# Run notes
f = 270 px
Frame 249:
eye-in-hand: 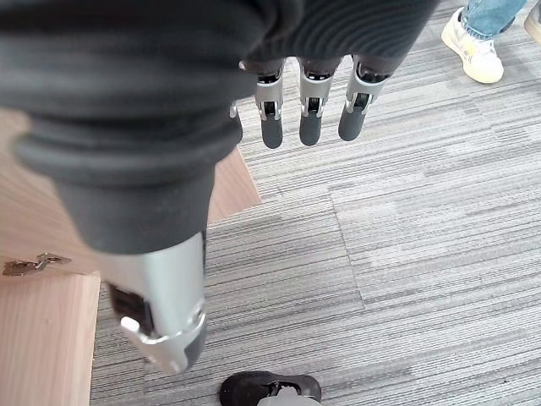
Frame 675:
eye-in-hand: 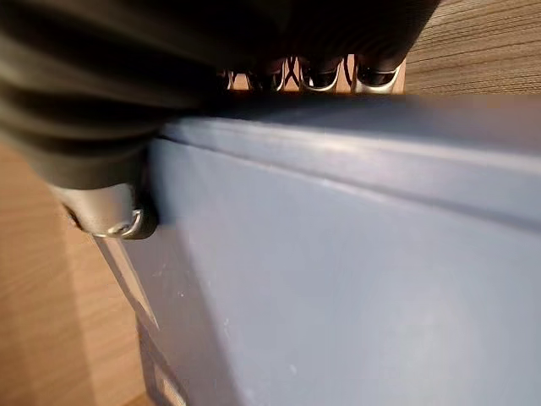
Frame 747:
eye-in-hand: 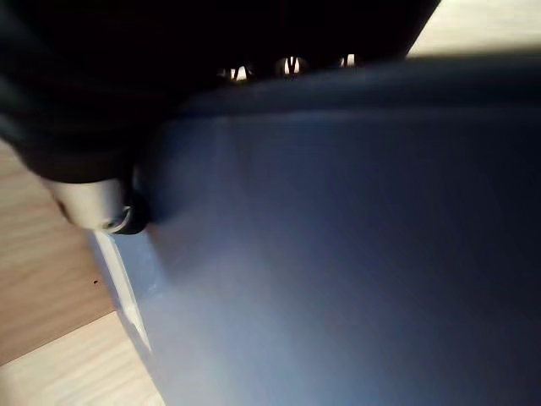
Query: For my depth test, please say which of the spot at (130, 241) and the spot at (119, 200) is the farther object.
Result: spot at (130, 241)
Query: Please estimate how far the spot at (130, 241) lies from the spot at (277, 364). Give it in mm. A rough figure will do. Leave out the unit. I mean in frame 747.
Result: 86
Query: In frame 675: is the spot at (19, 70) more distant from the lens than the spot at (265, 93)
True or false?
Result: false
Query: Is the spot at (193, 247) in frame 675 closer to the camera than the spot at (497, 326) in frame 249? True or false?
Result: true
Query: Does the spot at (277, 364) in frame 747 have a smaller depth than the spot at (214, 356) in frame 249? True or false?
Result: true
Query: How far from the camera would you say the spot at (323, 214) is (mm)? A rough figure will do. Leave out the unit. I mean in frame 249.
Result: 575
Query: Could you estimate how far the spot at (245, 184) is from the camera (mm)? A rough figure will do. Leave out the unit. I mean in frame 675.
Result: 62
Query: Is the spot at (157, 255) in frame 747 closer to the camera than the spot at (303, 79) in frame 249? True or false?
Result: true
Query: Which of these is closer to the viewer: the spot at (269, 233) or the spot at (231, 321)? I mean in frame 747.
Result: spot at (269, 233)
